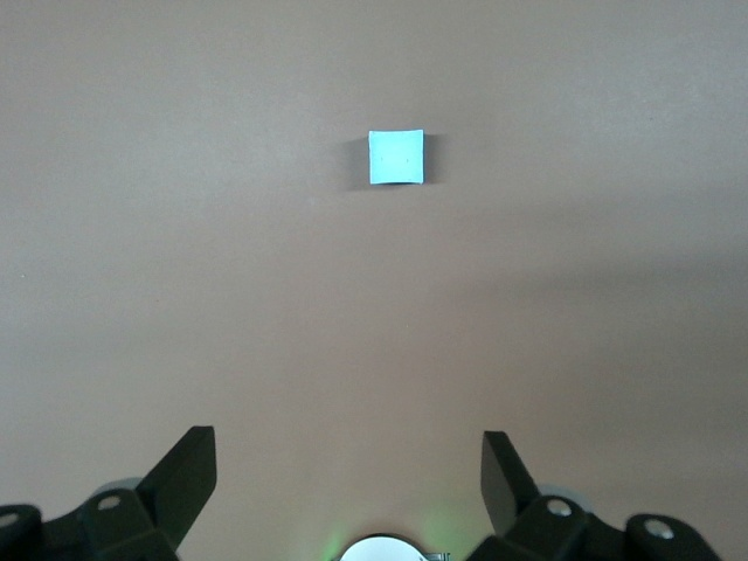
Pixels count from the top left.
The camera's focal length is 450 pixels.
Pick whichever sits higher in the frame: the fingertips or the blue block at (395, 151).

the blue block at (395, 151)

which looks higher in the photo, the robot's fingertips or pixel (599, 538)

the robot's fingertips

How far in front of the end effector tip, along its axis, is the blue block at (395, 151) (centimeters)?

36.4

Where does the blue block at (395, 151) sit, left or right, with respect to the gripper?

right

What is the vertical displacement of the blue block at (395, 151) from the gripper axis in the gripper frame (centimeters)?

18.2 up

